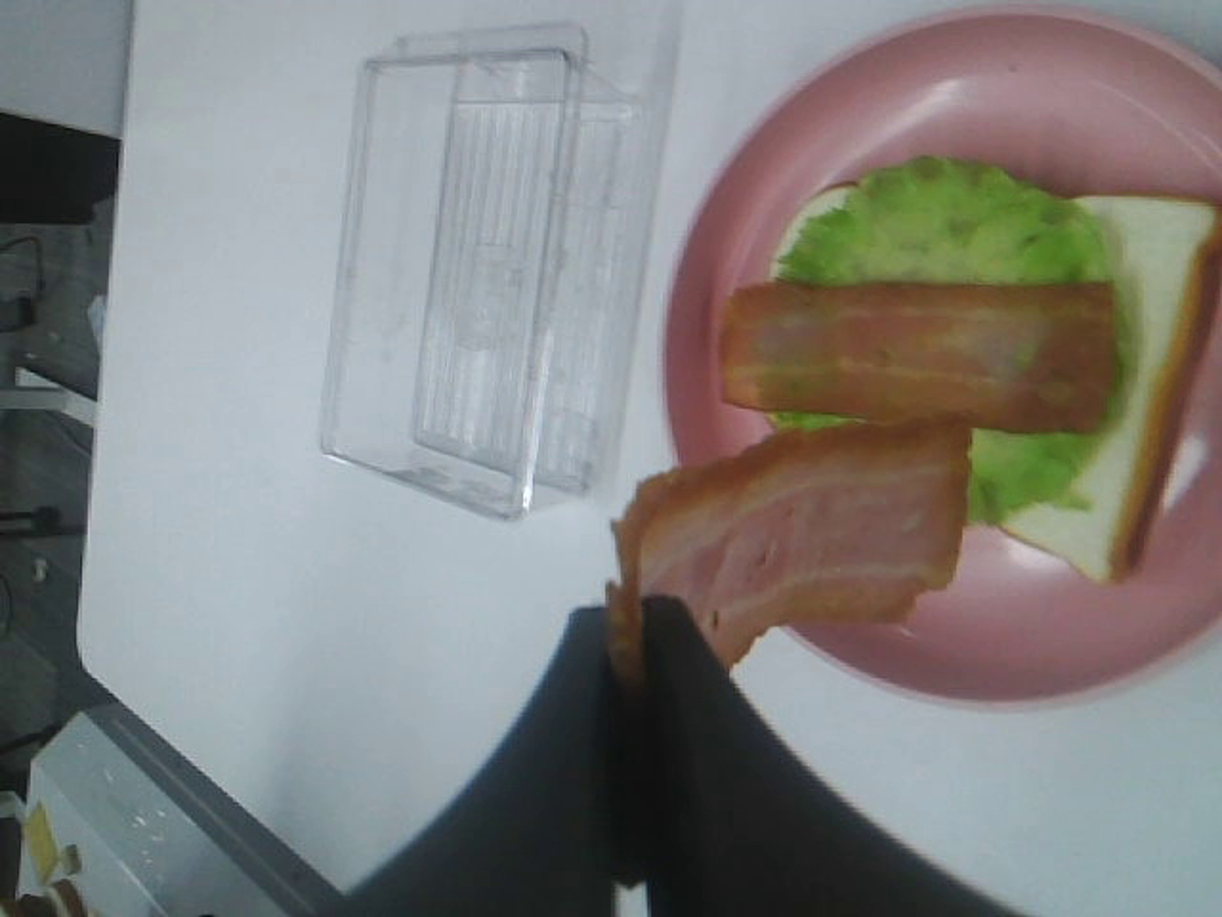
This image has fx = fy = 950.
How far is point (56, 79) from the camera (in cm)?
66.4
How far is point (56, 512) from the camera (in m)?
2.41
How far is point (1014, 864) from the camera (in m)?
0.31
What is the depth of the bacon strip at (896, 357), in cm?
29.9
